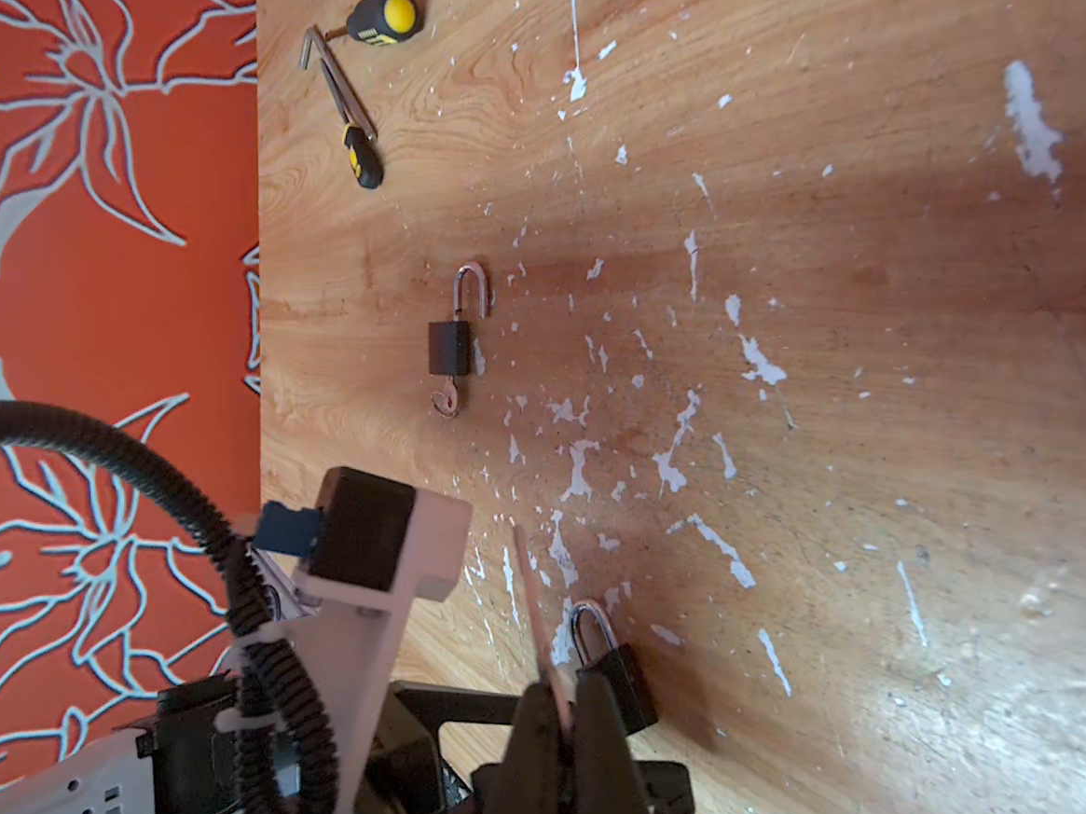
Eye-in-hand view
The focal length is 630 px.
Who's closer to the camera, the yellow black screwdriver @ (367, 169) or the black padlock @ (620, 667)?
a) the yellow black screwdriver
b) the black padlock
b
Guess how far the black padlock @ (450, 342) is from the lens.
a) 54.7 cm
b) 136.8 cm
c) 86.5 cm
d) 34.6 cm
d
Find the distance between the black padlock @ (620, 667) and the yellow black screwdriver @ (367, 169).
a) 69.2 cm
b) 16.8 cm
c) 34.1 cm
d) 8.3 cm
c
